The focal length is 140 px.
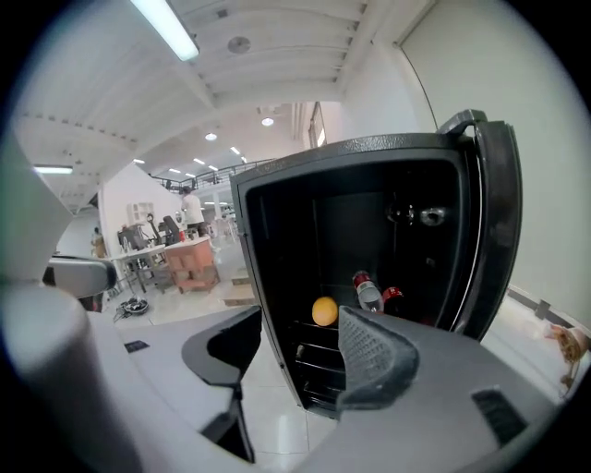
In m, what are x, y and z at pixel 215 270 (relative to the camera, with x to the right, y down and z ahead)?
(-1.459, 0.566, 2.282)

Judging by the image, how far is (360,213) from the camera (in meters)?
0.46

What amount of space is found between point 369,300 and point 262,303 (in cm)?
30.2

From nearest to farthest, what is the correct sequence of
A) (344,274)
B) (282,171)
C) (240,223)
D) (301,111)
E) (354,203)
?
(282,171) → (240,223) → (354,203) → (344,274) → (301,111)

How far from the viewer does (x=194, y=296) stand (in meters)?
1.94

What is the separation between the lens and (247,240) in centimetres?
27.2

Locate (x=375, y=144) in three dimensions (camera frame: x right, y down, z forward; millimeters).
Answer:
(100, -120, 145)

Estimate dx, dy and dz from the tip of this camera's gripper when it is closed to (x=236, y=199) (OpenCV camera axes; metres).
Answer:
(-0.112, -0.132, 0.154)

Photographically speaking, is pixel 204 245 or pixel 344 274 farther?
pixel 204 245

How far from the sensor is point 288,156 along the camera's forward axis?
197mm

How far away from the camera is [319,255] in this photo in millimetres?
557

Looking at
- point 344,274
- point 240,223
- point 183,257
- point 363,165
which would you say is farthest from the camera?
point 183,257

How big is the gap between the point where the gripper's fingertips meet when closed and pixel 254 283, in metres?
0.21

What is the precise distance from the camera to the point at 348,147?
0.16 meters

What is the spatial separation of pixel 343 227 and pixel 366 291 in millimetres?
232

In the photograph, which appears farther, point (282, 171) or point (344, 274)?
point (344, 274)

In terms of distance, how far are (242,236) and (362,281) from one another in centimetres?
39.8

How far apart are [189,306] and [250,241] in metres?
2.35

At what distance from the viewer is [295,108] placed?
15.302ft

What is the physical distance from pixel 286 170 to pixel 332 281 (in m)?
0.48

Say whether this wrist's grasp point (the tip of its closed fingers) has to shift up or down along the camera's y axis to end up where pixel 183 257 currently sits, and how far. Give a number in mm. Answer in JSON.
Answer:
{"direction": "down", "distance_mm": 236}

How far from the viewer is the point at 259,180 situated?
9.00 inches

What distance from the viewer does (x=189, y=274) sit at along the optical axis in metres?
2.14

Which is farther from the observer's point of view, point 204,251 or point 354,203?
point 204,251

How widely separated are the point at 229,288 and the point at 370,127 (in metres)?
3.11

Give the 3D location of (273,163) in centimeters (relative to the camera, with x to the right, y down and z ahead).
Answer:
(-3.7, -12.1, 21.0)

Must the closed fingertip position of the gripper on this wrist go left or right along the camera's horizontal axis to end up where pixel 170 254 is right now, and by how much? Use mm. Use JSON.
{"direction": "left", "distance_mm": 2059}
